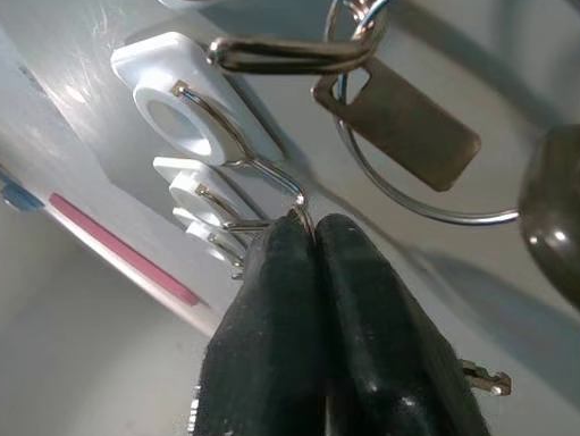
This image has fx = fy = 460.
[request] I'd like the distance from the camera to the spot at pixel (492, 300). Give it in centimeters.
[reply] The camera is separated from the spot at pixel (492, 300) by 11 centimeters.
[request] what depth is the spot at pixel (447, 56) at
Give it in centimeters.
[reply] From the viewpoint of this photo, the spot at pixel (447, 56) is 6 centimeters away.
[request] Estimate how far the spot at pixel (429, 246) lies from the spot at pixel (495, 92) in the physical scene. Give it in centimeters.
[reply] The vector from the spot at pixel (495, 92) to the spot at pixel (429, 246) has a length of 5 centimeters.
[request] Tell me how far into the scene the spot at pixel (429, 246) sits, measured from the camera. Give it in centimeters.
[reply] In this image, the depth of the spot at pixel (429, 246) is roughly 11 centimeters.
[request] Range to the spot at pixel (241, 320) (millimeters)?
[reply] From the viewpoint of this photo, the spot at pixel (241, 320) is 64 millimeters away.
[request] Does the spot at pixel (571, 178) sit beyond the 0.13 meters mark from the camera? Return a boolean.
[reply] false
